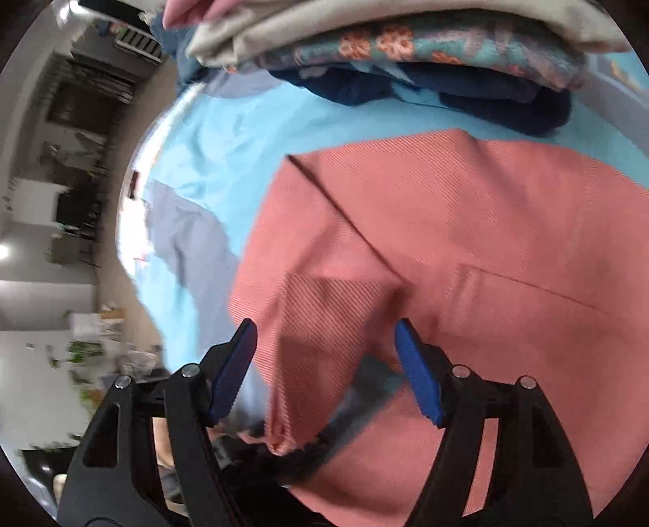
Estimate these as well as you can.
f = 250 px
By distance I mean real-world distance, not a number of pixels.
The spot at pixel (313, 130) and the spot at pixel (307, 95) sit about 6 centimeters from each other.
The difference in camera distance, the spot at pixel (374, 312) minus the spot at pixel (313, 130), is -8 centimeters.
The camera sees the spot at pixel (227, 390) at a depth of 8 centimeters.
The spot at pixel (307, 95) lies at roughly 22 centimeters from the camera.
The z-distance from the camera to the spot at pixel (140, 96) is 241 centimeters.
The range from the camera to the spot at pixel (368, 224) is 14 centimeters.
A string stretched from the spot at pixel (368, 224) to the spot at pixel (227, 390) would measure 11 centimeters.
